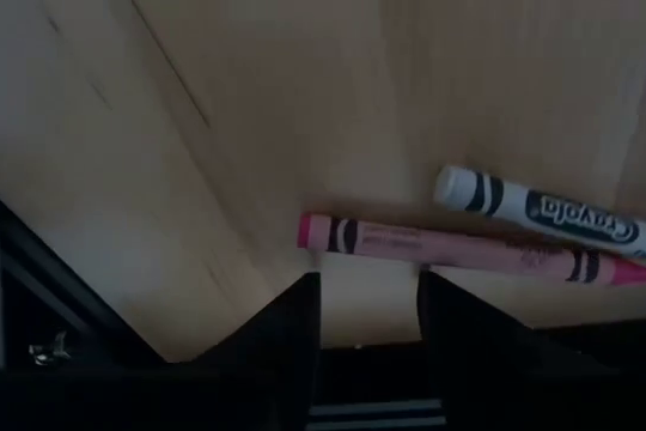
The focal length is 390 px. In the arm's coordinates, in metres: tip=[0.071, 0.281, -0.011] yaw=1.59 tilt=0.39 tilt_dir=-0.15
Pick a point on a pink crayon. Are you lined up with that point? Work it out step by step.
Pink crayon: pixel (463, 244)
Spot straight below the gripper: (373, 283)
Offset right in the picture ≈ 0.019 m
Offset up in the picture ≈ 0.022 m
Picture right, in the arm's axes = (cos(yaw), sin(yaw)) = (cos(1.59), sin(1.59)) = (-0.019, 1.000)
Picture up, in the arm's axes = (-sin(yaw), cos(yaw)) = (-1.000, -0.019)
Move = offset right * picture right + offset up * picture up = 0.019 * (-0.019, 1.000) + 0.022 * (-1.000, -0.019) = (-0.022, 0.019) m
Goal = tip + move = (0.071, 0.281) + (-0.022, 0.019) = (0.049, 0.300) m
Distance to move = sqrt((-0.022)^2 + 0.019^2) = 0.029 m
Lined up (within 0.02 m)? 0.029 >= 0.02, so no
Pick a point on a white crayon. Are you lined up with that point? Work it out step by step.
White crayon: pixel (573, 220)
Spot straight below the gripper: (373, 283)
Offset right in the picture ≈ 0.042 m
Offset up in the picture ≈ 0.030 m
Picture right, in the arm's axes = (cos(yaw), sin(yaw)) = (cos(1.59), sin(1.59)) = (-0.019, 1.000)
Picture up, in the arm's axes = (-sin(yaw), cos(yaw)) = (-1.000, -0.019)
Move = offset right * picture right + offset up * picture up = 0.042 * (-0.019, 1.000) + 0.030 * (-1.000, -0.019) = (-0.031, 0.041) m
Goal = tip + move = (0.071, 0.281) + (-0.031, 0.041) = (0.040, 0.322) m
Distance to move = sqrt((-0.031)^2 + 0.041^2) = 0.051 m
Lined up (within 0.02 m)? 0.051 >= 0.02, so no
